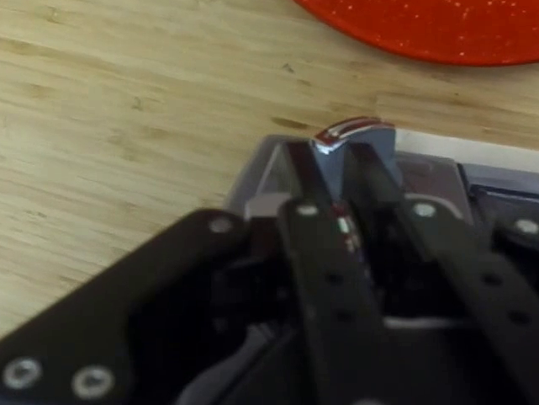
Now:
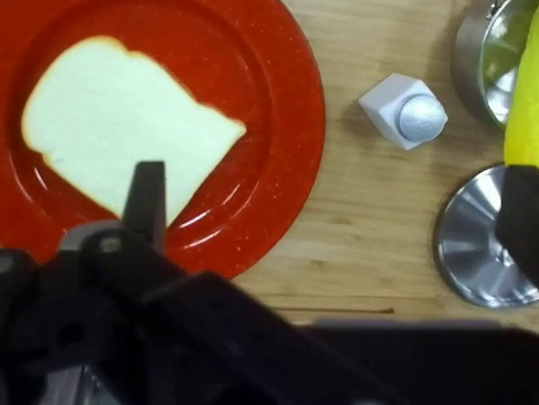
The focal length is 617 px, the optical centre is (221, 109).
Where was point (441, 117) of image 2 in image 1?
out of view
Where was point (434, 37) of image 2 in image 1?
out of view
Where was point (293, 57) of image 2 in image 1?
out of view
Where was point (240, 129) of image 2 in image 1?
out of view
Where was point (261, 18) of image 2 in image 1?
out of view
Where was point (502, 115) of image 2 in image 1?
out of view
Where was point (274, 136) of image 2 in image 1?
out of view
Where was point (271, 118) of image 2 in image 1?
out of view
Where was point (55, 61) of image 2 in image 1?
out of view
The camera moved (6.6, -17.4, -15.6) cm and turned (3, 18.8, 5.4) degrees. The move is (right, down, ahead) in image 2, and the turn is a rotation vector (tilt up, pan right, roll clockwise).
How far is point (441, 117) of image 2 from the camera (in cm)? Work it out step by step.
In image 1: out of view, so can't triangulate
Depth by eye ≈ 39.4 cm
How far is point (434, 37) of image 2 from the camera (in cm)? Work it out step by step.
In image 1: out of view, so can't triangulate
Depth by eye ≈ 44.3 cm
